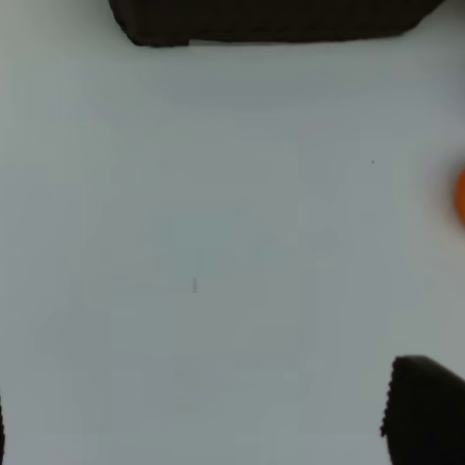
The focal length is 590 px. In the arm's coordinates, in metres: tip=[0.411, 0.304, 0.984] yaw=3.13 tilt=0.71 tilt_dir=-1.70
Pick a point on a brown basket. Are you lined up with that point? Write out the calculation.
Brown basket: pixel (271, 19)
Going straight down, the gripper lands at: (140, 407)
Gap right in the picture ~ 0.092 m
Gap up in the picture ~ 0.276 m
Picture right, in the arm's axes = (cos(yaw), sin(yaw)) = (cos(3.13), sin(3.13)) = (-1.000, 0.012)
Picture up, in the arm's axes = (-sin(yaw), cos(yaw)) = (-0.012, -1.000)
Move = gap right * picture right + gap up * picture up = 0.092 * (-1.000, 0.012) + 0.276 * (-0.012, -1.000) = (-0.095, -0.275) m
Target = tip + move = (0.411, 0.304) + (-0.095, -0.275) = (0.316, 0.029) m
Distance to move = sqrt((-0.095)**2 + (-0.275)**2) = 0.291 m
Lined up (within 0.02 m)? 0.291 >= 0.02, so no
